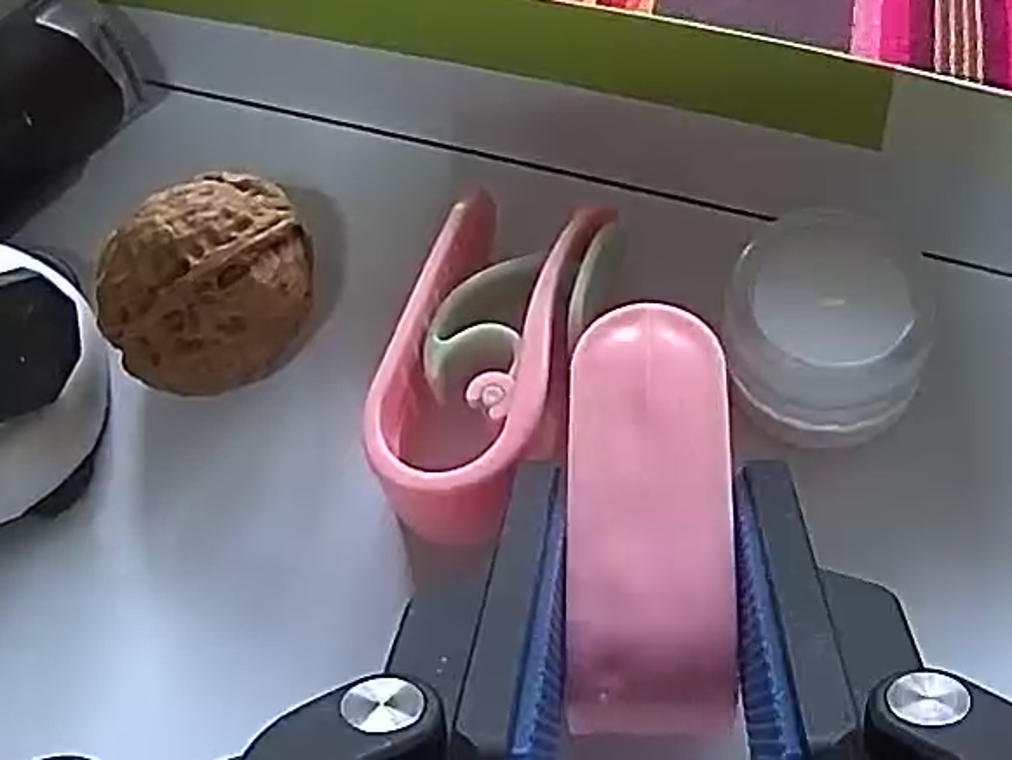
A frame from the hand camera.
What does the pink clip at pixel <650, 424> measure across?
=> 0.017 m
Give an estimate of the overall length of the pink clip at pixel <650, 424>.
=> 0.047 m
